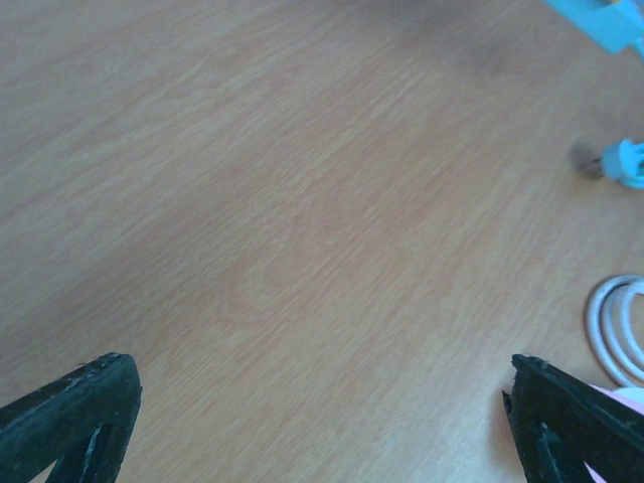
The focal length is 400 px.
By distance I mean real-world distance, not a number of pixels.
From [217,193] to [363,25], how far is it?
0.835 feet

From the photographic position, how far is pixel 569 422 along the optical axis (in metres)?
0.071

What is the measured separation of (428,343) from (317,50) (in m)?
0.297

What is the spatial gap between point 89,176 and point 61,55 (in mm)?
129

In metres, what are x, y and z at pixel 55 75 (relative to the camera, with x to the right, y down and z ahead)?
(-0.224, -0.139, 0.333)

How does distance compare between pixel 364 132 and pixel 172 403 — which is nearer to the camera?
pixel 172 403

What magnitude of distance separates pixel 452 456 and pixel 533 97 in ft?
1.199

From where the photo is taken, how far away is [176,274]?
0.283m

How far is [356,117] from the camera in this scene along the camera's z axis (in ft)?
1.207

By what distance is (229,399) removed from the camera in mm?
256

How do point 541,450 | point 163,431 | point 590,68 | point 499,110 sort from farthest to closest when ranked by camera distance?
point 590,68 > point 499,110 > point 163,431 > point 541,450

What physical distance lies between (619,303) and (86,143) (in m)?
0.451

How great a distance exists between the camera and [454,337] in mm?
299

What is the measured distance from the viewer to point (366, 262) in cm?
31.1

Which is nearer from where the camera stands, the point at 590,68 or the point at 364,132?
the point at 364,132

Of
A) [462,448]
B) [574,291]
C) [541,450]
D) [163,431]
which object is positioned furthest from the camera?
[574,291]

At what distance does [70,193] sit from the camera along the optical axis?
294 mm

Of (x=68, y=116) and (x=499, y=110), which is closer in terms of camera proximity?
(x=68, y=116)

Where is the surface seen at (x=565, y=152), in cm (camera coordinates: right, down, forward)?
(24.9, -8.7, 39.5)

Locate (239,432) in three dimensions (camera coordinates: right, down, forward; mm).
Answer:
(-50, 124, 250)

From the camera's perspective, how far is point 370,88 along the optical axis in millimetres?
385

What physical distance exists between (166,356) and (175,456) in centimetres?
6.0

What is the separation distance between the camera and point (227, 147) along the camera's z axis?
0.332 m
